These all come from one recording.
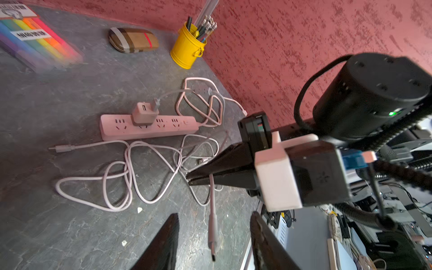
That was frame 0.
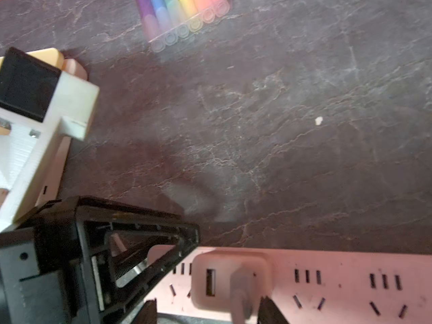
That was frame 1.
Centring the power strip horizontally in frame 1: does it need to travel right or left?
Left
